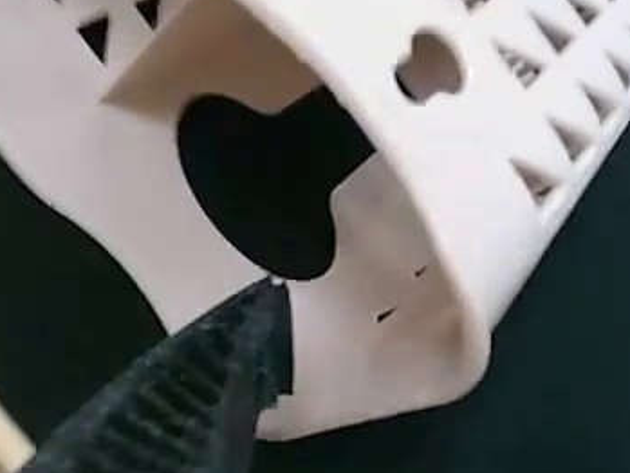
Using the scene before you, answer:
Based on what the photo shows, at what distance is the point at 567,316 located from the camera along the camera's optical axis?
0.229 meters

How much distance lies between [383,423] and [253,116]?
8.2 centimetres

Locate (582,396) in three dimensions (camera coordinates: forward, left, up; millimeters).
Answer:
(222, -73, -43)

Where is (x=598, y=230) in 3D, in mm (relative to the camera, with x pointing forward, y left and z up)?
(251, -88, 2)

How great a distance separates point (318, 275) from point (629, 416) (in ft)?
0.330

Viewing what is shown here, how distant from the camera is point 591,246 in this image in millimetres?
246

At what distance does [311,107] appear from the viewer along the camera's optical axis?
0.713ft

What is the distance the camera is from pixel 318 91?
0.219m

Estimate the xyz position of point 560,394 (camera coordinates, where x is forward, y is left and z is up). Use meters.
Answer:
(0.218, -0.065, -0.042)

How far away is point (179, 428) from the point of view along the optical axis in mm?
101

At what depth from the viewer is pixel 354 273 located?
0.200 metres

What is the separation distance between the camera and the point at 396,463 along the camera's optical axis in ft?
0.598

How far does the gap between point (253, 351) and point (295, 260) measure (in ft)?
0.285

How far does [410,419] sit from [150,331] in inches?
2.44

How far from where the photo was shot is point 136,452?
0.098 m

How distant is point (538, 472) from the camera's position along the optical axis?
20.4cm
